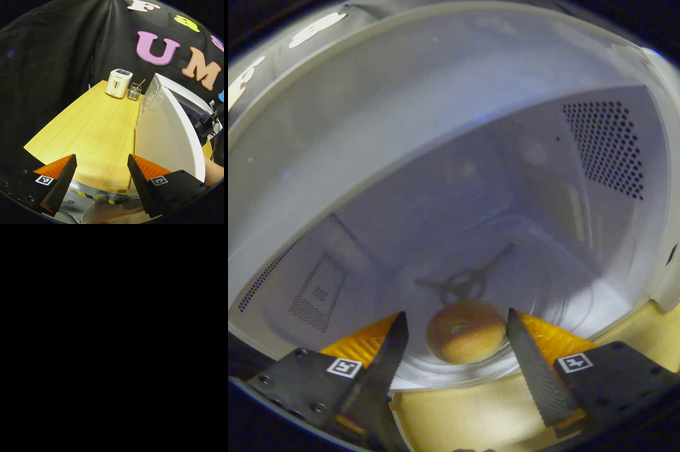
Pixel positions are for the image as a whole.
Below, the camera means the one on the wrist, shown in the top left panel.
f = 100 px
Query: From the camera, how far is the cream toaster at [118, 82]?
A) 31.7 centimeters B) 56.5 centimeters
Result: B
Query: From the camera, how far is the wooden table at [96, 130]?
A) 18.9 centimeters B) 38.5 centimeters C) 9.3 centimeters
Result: B
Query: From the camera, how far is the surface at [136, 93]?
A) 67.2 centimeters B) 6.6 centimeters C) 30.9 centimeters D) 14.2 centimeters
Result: A
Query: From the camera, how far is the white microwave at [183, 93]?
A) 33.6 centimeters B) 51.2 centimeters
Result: A
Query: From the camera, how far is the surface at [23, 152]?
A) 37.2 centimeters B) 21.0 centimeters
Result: A
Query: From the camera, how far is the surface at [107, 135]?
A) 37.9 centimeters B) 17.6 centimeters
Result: A
